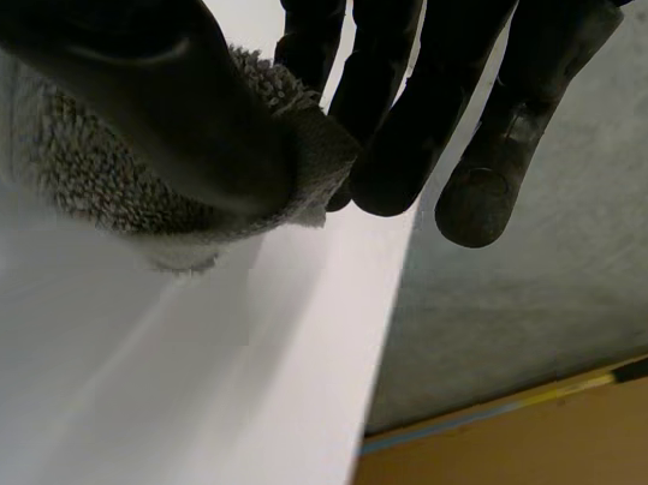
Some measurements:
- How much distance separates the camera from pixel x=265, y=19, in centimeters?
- 41.3 cm.
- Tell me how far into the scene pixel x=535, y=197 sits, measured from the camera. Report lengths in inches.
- 27.8 in.
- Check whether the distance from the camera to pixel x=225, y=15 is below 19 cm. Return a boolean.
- False
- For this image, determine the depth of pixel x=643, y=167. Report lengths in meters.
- 0.638 m.
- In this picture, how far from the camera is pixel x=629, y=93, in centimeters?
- 59.4 cm.
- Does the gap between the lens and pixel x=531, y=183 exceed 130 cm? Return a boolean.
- False
